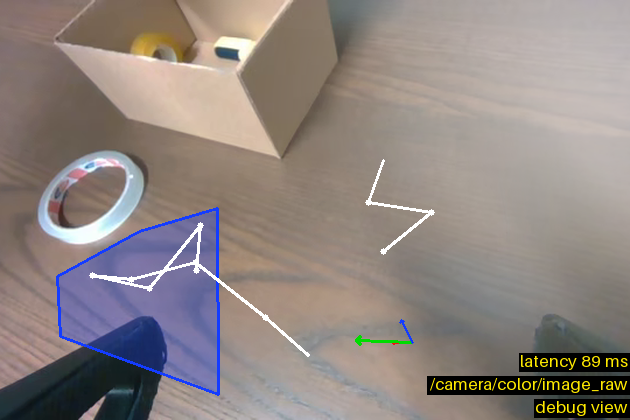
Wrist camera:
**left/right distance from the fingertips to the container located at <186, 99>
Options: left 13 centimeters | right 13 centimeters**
left 13 centimeters

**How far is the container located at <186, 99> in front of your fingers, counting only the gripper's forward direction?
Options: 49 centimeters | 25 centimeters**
25 centimeters

